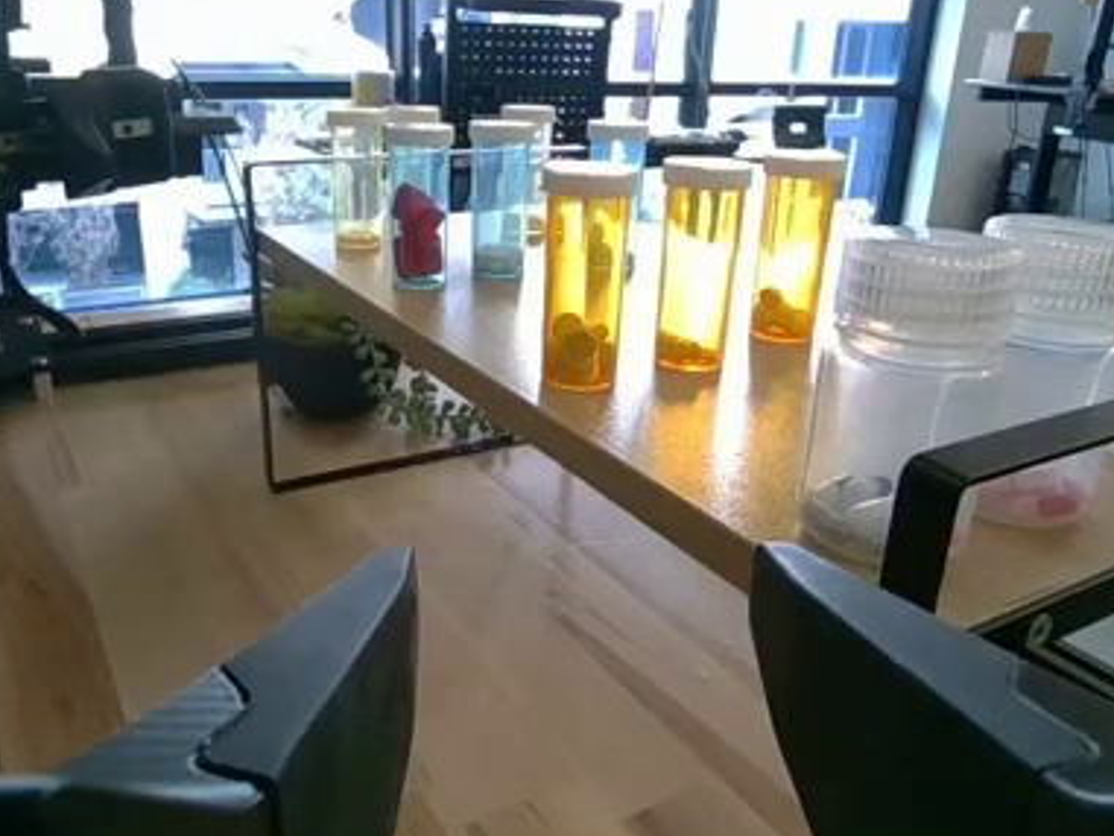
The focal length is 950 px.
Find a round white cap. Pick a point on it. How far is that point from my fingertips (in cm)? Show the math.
Where the fingertips would meet: pixel (603, 580), depth ≈ 10.9 cm
Round white cap: pixel (1086, 270), depth ≈ 23.3 cm
Forward = object depth - fingertip depth = 23.3 - 10.9 = 12.4 cm
Right of the fingertips ≈ 13.1 cm
Down from the fingertips ≈ -5.5 cm
Straight-line distance = √(forward² + right² + down²) = √(12.4² + 13.1² + (-5.5)²) = 18.9 cm
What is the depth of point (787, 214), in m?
0.308
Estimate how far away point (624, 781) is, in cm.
33.3
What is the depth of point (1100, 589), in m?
0.186
